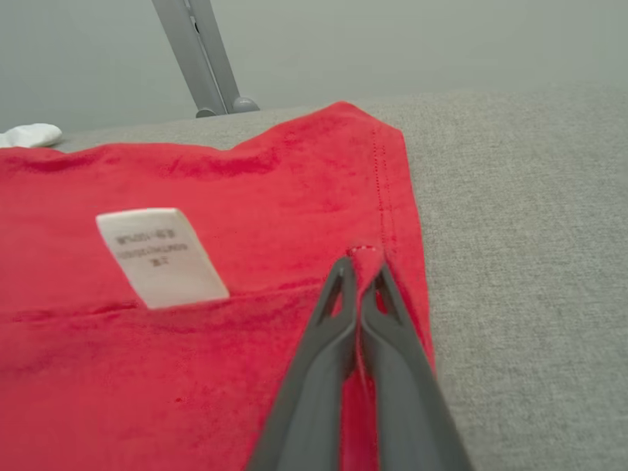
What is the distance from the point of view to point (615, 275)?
143 mm

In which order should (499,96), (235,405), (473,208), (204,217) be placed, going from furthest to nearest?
(499,96)
(204,217)
(473,208)
(235,405)

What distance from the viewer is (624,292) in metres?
0.137

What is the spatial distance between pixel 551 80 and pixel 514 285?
1.807 ft

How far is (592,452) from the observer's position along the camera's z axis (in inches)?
4.06

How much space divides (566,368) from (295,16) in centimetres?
54.0

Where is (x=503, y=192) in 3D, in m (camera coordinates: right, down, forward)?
(0.096, -0.022, 0.186)

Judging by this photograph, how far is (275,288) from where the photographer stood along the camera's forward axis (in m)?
0.157

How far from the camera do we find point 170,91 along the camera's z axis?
600 millimetres

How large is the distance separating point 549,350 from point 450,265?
4.8 cm

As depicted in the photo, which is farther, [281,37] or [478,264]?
[281,37]

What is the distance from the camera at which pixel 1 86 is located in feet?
1.999

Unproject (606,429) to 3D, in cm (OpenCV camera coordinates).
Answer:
(8.9, 5.9, 10.6)

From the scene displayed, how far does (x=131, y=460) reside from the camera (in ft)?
0.398

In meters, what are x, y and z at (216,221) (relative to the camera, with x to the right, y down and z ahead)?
(-0.048, -0.007, 0.197)

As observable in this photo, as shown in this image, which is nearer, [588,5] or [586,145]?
[586,145]

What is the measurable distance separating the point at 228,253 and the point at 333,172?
0.072m

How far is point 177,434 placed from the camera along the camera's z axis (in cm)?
12.5

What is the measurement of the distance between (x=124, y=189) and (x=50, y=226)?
41 millimetres

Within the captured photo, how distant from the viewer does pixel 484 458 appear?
4.21 inches

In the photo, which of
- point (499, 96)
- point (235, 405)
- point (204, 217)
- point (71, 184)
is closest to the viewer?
point (235, 405)

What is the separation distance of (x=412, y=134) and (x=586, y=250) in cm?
12.3

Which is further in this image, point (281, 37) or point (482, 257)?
point (281, 37)
